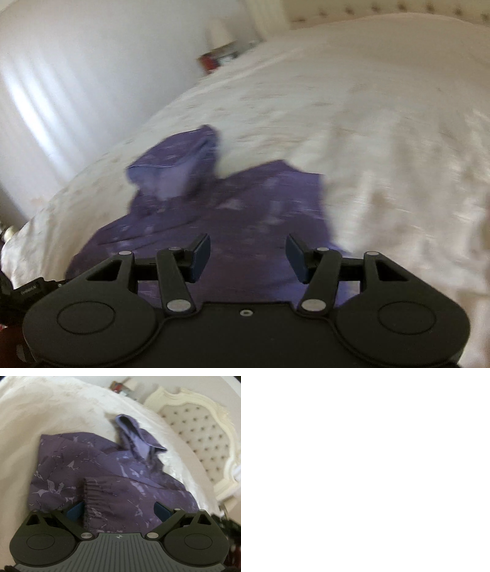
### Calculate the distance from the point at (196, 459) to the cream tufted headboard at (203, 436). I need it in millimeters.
about 342 mm

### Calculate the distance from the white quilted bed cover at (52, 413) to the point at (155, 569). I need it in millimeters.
about 278 mm

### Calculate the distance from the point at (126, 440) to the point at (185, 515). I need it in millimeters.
about 249 mm

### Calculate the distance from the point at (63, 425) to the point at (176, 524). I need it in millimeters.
about 237 mm

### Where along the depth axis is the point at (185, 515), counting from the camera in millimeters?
about 80 mm

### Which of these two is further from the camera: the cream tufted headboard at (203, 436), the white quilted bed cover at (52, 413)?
the cream tufted headboard

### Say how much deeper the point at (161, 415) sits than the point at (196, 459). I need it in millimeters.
about 166 mm

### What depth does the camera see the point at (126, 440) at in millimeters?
about 288 mm

